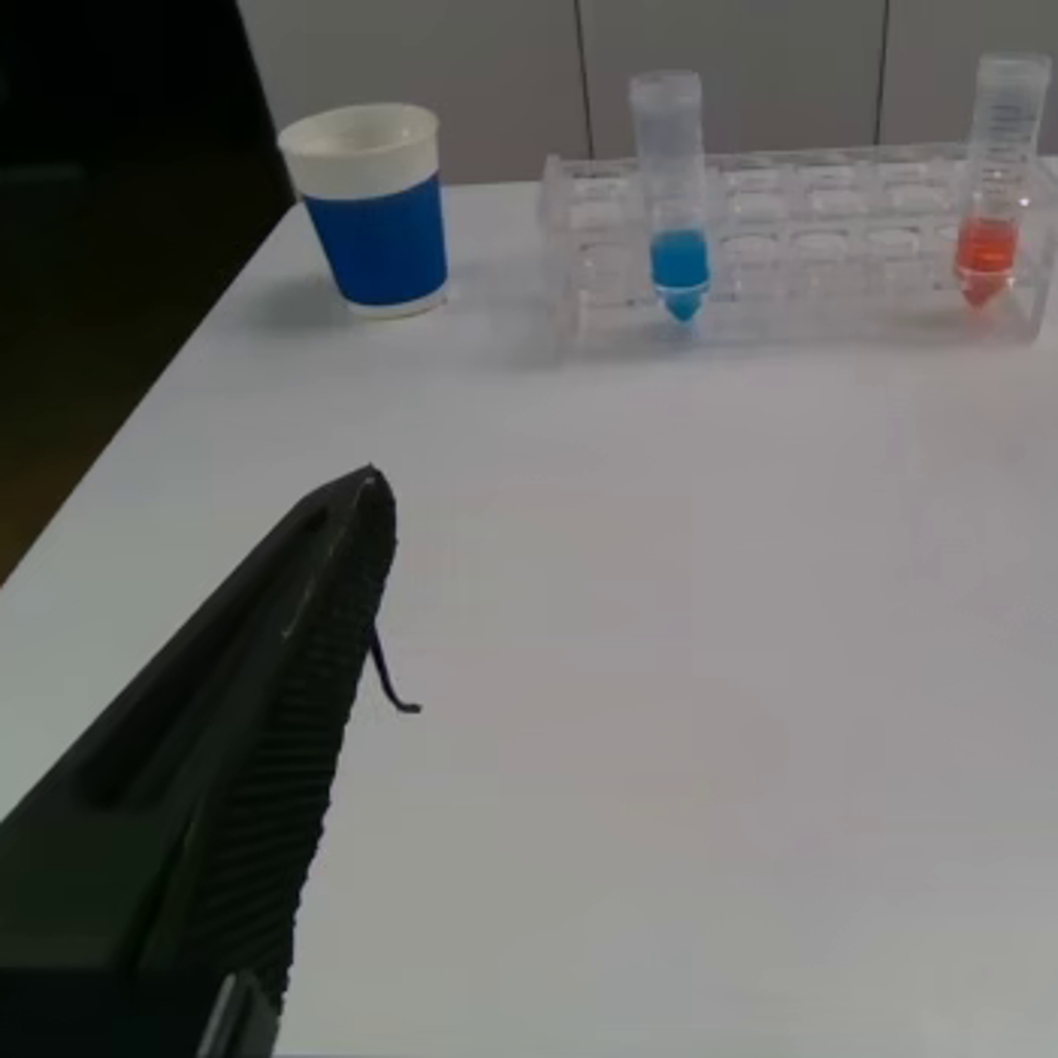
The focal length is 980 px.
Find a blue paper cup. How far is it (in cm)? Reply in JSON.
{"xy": [361, 149], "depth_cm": 50.2}
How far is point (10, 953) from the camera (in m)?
0.062
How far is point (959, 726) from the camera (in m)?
0.304
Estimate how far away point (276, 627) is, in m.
0.090
